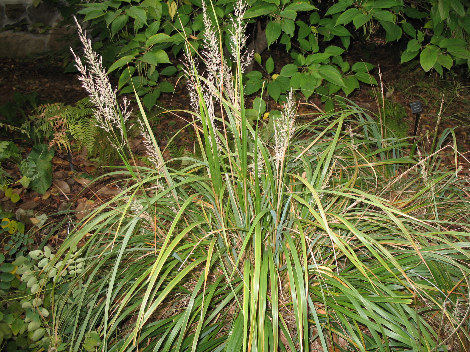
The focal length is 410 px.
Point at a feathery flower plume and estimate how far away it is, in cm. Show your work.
Position in the image: (101, 92)
Opposite edges: (74, 17), (122, 146)
Size in pixels = √((122 − 74)² + (146 − 17)²) = 138 px
Real size ≈ 32.0 cm
Depth = focal length × real size / size in pixels = 410 × 32.0 / 138 = 95.1 cm
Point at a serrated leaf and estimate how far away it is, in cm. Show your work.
Position in the image: (41, 168)
Opposite edges: (40, 193), (41, 144)
Size in pixels = √((41 − 40)² + (193 − 144)²) = 49 px
Real size ≈ 19.1 cm
Depth = focal length × real size / size in pixels = 410 × 19.1 / 49 = 159.8 cm
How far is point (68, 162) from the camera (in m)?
1.819
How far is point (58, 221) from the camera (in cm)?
152.4
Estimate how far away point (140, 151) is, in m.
1.935
